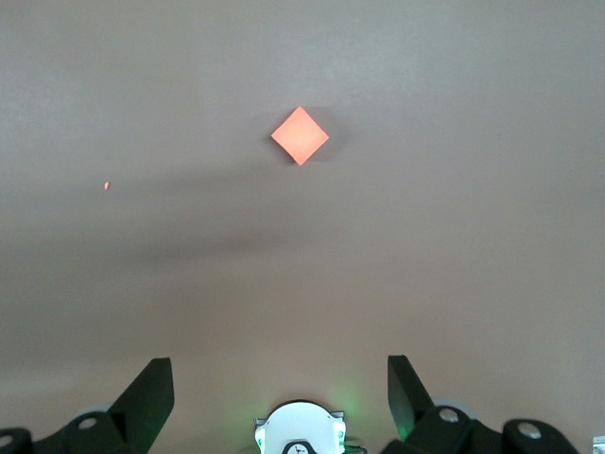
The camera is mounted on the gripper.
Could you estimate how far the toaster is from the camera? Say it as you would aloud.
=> No toaster visible
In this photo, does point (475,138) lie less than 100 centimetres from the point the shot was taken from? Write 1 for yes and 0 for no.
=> 1
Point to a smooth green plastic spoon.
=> Not in frame
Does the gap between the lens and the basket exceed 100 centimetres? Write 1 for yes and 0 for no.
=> No basket in this image
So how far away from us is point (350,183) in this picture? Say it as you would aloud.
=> Sixty-one centimetres
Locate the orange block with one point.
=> (300,136)
